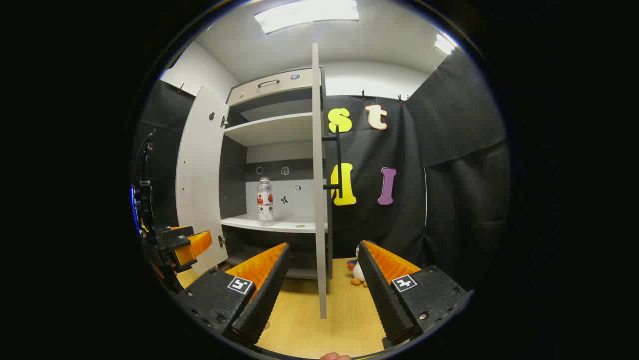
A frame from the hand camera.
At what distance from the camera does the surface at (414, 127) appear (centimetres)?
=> Somewhere near 102.1 cm.
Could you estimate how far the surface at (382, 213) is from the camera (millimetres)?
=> 1083 mm, roughly.
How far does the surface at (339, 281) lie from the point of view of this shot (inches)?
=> I'd say 23.4 in.
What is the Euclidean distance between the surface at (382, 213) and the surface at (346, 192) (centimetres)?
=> The distance is about 33.8 cm.
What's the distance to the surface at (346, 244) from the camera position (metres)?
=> Roughly 1.095 m from the viewpoint.
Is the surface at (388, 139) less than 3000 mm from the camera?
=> Yes.
